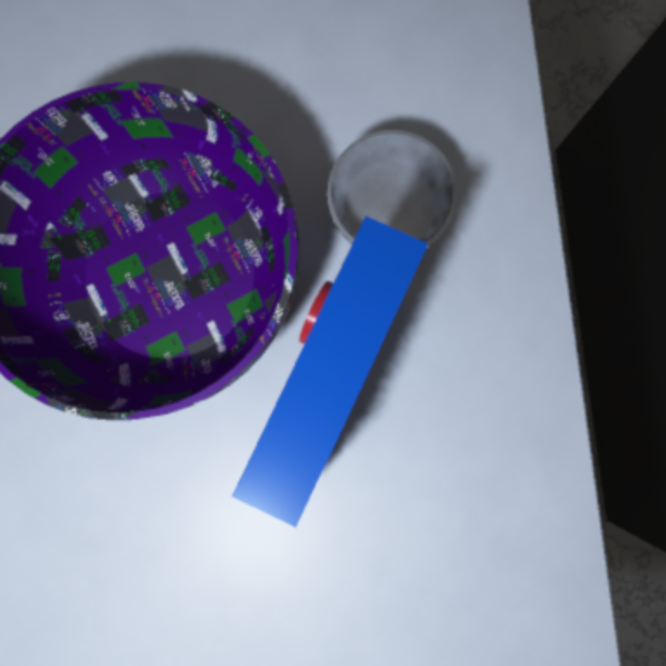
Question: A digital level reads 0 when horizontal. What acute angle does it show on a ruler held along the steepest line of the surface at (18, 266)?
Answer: 66 deg

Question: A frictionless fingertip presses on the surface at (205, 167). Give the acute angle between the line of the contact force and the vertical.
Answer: 51 deg

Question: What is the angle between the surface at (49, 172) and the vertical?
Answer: 19 deg

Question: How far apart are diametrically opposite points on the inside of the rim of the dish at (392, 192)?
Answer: 9.1 cm

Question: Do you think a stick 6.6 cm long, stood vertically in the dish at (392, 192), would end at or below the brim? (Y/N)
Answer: N

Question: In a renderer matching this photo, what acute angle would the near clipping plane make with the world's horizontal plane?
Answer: 6 deg

